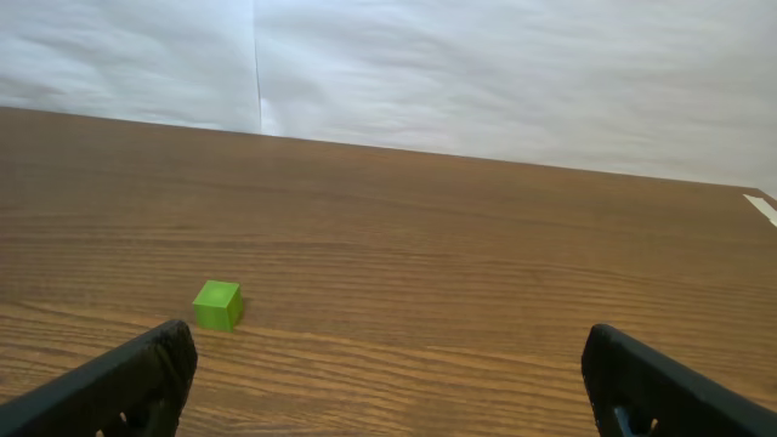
the green cube located at column 219, row 304 depth from viewpoint	0.293 meters.
the green cube located at column 219, row 304 grip opening	0.036 meters.
